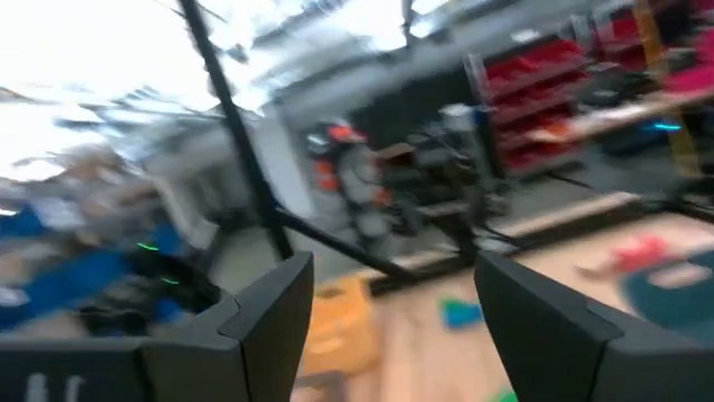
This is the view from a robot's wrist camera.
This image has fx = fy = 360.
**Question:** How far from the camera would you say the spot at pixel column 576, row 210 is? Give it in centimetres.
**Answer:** 72.4 cm

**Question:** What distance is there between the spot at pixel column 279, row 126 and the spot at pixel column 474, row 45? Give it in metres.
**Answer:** 2.004 m

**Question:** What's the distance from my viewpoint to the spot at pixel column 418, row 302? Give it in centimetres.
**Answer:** 62.4 cm

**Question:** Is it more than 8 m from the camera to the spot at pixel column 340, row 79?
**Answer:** no

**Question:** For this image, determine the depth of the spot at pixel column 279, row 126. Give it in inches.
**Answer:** 137.9 in

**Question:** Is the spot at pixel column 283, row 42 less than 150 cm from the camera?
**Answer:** no

